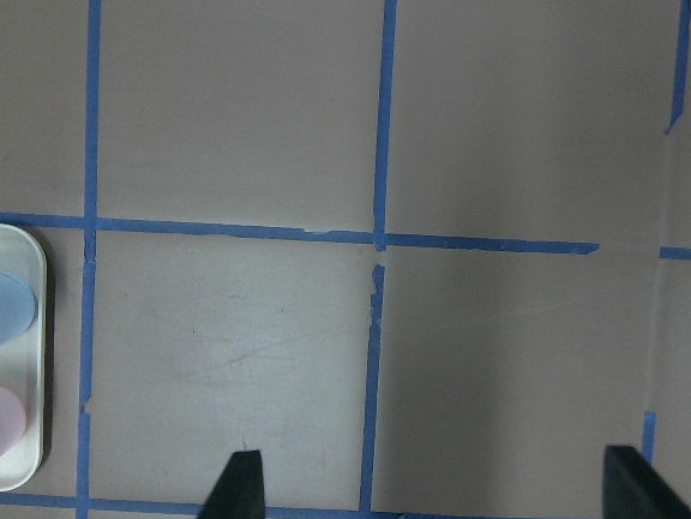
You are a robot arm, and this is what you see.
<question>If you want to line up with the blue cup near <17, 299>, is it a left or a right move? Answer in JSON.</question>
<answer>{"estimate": "left"}</answer>
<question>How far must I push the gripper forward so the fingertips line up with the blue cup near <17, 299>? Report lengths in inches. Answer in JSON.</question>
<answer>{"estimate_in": 11.0}</answer>
